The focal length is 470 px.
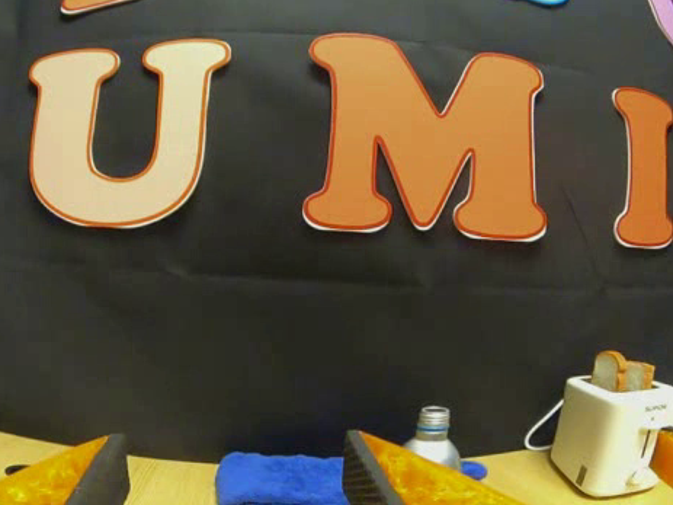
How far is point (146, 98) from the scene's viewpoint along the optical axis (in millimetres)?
610

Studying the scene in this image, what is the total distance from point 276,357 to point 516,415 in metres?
0.409

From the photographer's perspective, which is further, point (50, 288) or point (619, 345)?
point (619, 345)

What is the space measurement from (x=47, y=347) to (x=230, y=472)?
34.2 cm

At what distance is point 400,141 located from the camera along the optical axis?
0.642 metres

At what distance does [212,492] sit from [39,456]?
0.275 metres

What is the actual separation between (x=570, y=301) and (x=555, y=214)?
15.1 centimetres

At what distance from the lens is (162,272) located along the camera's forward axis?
0.610 m

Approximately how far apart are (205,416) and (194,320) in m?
0.167

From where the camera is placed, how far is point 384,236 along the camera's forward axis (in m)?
0.650

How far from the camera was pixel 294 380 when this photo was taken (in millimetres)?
644

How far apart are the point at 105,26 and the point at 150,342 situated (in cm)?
57.2

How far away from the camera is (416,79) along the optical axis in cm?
64.4

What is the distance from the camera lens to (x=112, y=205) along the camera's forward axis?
1.967 feet

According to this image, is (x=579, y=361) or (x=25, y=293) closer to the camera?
(x=25, y=293)

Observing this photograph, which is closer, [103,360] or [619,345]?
[103,360]

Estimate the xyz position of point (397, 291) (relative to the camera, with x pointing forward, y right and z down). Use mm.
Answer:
(659, 89, 63)

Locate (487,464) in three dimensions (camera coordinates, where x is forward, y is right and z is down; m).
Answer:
(0.656, 0.264, 0.380)

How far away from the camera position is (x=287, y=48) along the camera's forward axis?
63.5 centimetres

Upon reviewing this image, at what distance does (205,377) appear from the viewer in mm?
622

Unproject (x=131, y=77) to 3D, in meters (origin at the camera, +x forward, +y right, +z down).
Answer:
(0.605, -0.296, -0.303)
